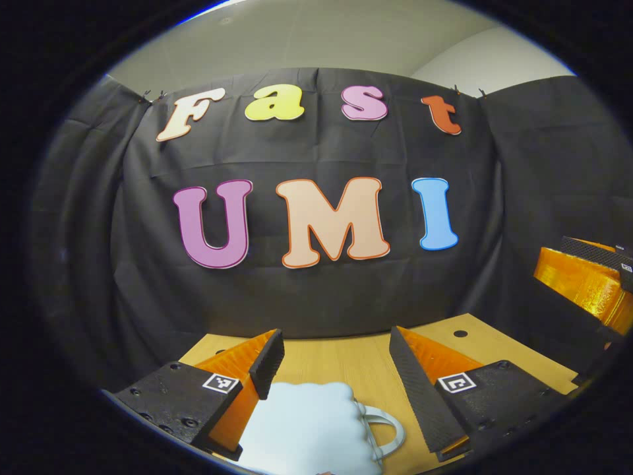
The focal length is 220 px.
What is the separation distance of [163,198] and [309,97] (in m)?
0.645

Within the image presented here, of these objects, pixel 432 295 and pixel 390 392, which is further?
pixel 432 295

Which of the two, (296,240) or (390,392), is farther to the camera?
(296,240)

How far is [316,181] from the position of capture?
61.2 cm

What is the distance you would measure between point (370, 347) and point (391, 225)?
45.7 centimetres

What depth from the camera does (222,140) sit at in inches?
23.19

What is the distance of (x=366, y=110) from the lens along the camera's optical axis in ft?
1.992

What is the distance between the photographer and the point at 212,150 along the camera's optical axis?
589mm

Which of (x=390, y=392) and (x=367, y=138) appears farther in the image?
(x=367, y=138)

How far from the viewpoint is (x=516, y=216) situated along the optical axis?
2.033ft

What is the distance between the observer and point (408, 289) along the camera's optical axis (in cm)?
67.0

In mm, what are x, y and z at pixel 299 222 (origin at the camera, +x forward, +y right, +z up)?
(608, -49, 49)

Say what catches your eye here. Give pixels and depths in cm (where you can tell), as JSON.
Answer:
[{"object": "pale suitcase", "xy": [312, 429]}, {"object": "table", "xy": [339, 356], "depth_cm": 54.7}]

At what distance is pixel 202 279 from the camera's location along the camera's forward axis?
0.626 meters

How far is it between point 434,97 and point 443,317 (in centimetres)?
109.0

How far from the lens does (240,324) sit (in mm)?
655

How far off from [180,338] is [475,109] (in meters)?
1.843

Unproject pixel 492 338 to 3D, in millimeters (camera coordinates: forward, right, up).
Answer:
(439, 576, -389)
